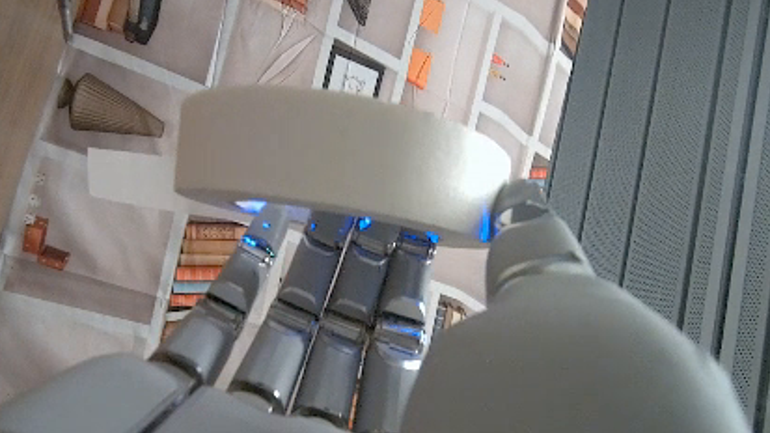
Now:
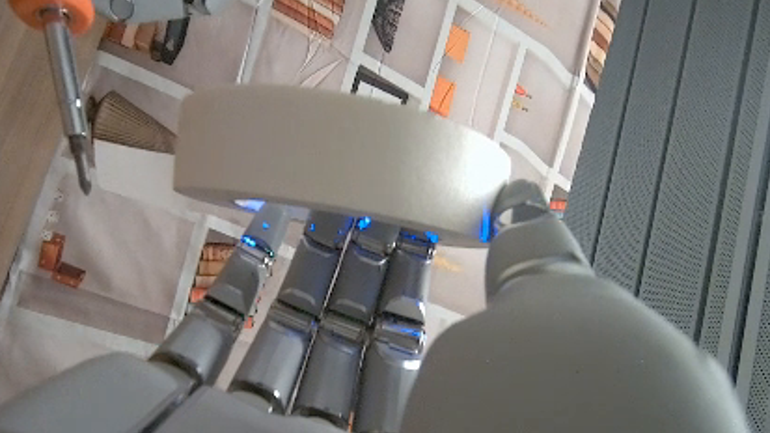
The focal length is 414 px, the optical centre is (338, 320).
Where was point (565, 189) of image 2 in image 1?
[545, 157]
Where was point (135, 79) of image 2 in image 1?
[109, 60]
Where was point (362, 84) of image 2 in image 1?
[338, 58]
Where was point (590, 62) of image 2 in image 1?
[565, 28]
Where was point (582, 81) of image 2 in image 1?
[558, 47]
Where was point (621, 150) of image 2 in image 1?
[606, 121]
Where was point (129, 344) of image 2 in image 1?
[116, 324]
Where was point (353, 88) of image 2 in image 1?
[329, 63]
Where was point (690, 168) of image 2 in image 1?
[673, 136]
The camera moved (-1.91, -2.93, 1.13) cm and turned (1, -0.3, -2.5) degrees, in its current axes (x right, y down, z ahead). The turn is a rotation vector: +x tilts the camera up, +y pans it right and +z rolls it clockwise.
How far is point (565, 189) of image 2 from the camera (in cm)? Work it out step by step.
In image 1: (545, 157)
Lens distortion: small, but non-square pixels can throw off triangulation
Estimated depth ≈ 84.3 cm
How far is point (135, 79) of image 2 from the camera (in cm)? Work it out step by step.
In image 1: (109, 60)
Lens distortion: small, but non-square pixels can throw off triangulation
Estimated depth ≈ 58.1 cm
